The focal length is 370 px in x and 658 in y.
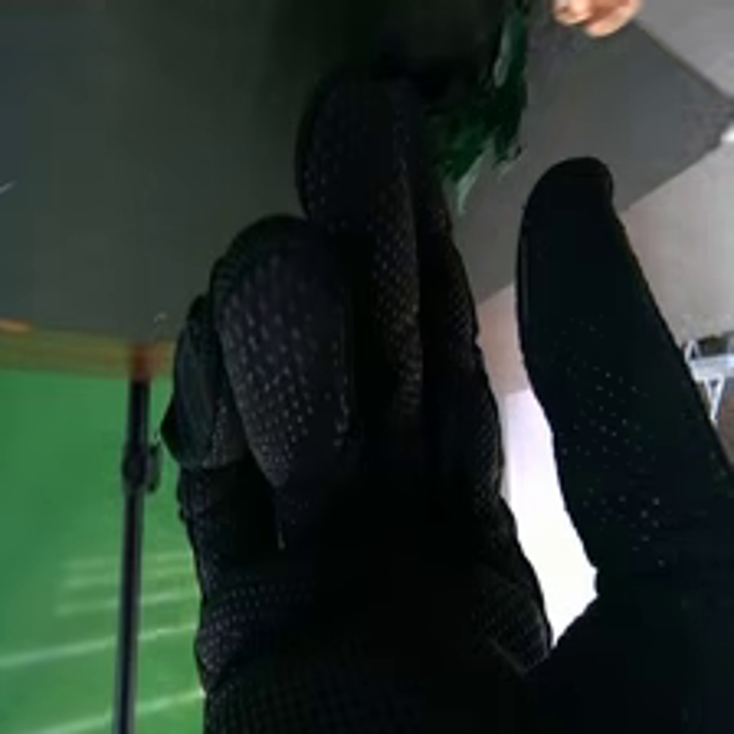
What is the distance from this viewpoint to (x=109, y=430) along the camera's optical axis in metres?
1.124

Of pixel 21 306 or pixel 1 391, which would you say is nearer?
pixel 21 306

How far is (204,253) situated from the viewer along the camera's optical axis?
0.217 m

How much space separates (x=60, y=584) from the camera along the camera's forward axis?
103.7 cm

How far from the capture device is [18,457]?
1.018 m

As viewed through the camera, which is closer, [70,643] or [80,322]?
[80,322]

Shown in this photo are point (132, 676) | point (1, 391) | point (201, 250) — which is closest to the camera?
point (201, 250)

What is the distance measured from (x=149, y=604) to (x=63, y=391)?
435 millimetres

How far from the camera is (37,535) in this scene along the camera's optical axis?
3.351 feet

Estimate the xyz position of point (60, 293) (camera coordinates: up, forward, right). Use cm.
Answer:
(2.6, 23.9, -20.2)

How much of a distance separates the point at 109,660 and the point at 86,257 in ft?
3.840

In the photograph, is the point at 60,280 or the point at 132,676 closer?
the point at 60,280

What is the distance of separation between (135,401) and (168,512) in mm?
889

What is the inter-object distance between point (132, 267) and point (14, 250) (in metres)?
0.057

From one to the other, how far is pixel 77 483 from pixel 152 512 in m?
0.204

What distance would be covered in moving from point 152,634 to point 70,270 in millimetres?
1137

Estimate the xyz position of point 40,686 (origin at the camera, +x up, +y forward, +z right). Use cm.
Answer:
(-49.3, 100.2, -89.7)

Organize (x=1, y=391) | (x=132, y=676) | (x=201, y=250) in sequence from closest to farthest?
(x=201, y=250) < (x=132, y=676) < (x=1, y=391)

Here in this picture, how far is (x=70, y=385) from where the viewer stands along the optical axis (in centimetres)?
109.1

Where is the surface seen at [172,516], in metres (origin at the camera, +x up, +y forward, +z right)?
(-0.274, 1.182, -0.637)

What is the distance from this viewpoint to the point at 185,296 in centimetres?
25.1

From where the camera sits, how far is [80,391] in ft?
3.612

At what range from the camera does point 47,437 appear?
41.47 inches
